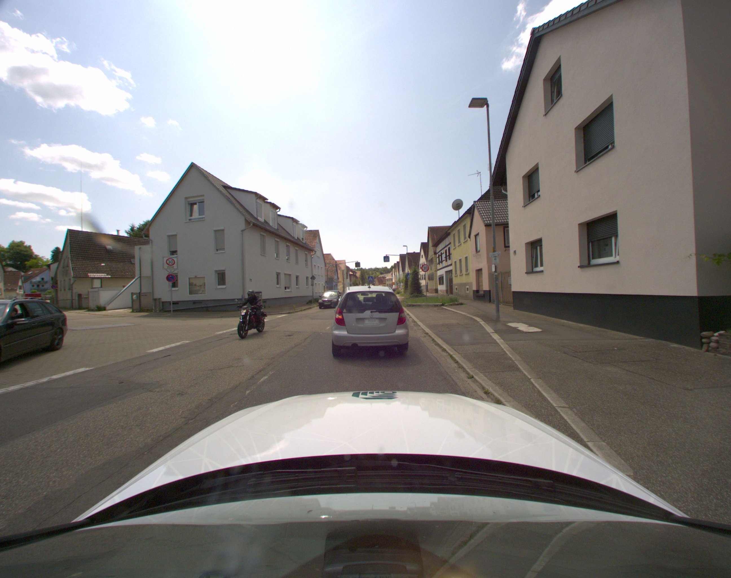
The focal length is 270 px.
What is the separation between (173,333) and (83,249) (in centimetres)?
3661

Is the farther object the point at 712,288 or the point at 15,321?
the point at 15,321

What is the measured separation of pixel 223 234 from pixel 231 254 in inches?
69.0

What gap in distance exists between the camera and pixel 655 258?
572 centimetres

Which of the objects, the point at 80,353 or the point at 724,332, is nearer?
the point at 724,332

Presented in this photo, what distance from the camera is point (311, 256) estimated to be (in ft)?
117

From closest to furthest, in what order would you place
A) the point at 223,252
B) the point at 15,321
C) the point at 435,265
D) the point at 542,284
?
1. the point at 15,321
2. the point at 542,284
3. the point at 223,252
4. the point at 435,265

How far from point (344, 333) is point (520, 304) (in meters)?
9.88

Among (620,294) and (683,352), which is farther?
(620,294)

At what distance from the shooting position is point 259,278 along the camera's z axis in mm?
21847

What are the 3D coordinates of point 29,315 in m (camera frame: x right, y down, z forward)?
(-8.09, 0.67, 6.49)

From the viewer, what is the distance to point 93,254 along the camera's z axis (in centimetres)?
3381

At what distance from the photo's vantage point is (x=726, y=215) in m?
4.96

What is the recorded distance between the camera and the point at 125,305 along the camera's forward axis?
27987 millimetres

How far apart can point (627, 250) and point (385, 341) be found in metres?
6.07

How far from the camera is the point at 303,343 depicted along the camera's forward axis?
7.64 meters

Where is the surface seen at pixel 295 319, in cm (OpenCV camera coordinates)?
(-384, 163, 1402)

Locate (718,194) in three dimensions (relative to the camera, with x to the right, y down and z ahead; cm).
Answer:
(632, -166, 497)

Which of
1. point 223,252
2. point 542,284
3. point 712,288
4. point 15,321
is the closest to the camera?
point 712,288

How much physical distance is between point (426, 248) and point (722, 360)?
53836 mm

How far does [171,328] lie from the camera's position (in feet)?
37.8

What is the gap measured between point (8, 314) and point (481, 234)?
70.7 feet

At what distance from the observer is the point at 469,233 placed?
22204 millimetres
